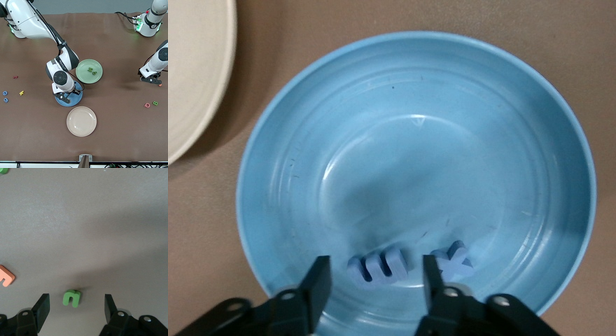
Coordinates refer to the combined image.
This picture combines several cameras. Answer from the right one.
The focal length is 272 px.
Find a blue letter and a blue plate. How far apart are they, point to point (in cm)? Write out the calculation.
Blue letter: pixel (381, 266), depth ≈ 17.4 cm
Blue plate: pixel (413, 126), depth ≈ 15.9 cm
Gap in the image plane ≈ 9.0 cm
Depth gap = 17.4 - 15.9 = 1.5 cm
Distance = sqrt(gap in the image plane^2 + depth gap^2) = sqrt(9.0^2 + 1.5^2) = 9.1 cm
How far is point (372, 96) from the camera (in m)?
0.153
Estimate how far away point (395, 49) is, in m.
0.132
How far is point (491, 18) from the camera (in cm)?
14.9
